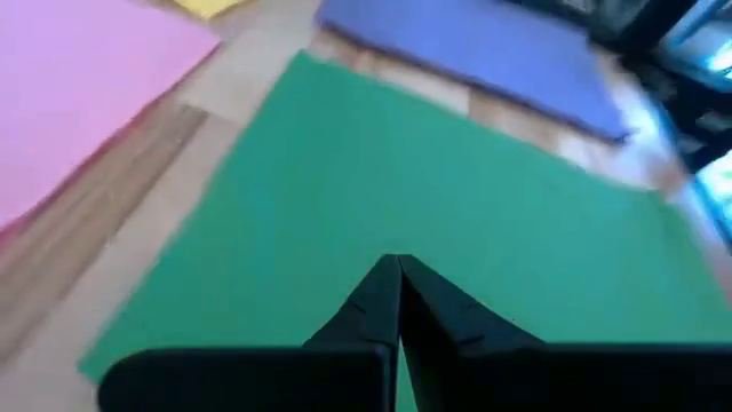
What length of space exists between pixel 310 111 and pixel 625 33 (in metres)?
0.46

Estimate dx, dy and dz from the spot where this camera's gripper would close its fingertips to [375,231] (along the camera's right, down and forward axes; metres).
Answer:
(-0.007, -0.008, 0.079)

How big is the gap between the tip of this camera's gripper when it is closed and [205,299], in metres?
0.08

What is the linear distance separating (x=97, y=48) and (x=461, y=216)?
0.23 m

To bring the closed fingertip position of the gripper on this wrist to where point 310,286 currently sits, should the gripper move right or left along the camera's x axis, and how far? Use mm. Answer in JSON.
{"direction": "left", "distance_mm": 35}

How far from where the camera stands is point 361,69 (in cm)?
27.6

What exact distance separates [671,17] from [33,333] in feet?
2.05

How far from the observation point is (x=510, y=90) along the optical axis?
322 mm

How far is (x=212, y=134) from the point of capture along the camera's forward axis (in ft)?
0.64

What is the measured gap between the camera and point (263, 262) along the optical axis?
0.16m

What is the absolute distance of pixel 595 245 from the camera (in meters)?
0.24

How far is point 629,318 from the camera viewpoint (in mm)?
208

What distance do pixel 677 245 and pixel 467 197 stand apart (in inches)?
6.78

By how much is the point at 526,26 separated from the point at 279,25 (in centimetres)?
30.4

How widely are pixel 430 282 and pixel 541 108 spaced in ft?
0.96

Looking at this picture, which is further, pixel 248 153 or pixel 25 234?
pixel 248 153

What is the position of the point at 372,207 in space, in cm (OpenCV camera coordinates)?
(0.2, -0.1, 19.7)

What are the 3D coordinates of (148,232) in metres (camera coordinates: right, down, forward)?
(-0.091, 0.009, 0.152)

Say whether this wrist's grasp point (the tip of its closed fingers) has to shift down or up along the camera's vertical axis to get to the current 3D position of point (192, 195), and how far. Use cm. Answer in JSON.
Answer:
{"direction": "up", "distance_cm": 2.6}

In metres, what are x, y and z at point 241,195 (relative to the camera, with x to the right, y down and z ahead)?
(-0.061, -0.007, 0.176)

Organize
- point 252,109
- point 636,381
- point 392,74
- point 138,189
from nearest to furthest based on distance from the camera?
1. point 636,381
2. point 138,189
3. point 252,109
4. point 392,74

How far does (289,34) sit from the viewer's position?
27.5 cm

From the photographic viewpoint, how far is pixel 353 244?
180 millimetres

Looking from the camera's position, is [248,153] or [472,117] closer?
[248,153]

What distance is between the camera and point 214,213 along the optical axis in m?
0.17

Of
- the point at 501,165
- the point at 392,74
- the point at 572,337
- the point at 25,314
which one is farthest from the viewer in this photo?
the point at 392,74

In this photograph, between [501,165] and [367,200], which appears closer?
[367,200]
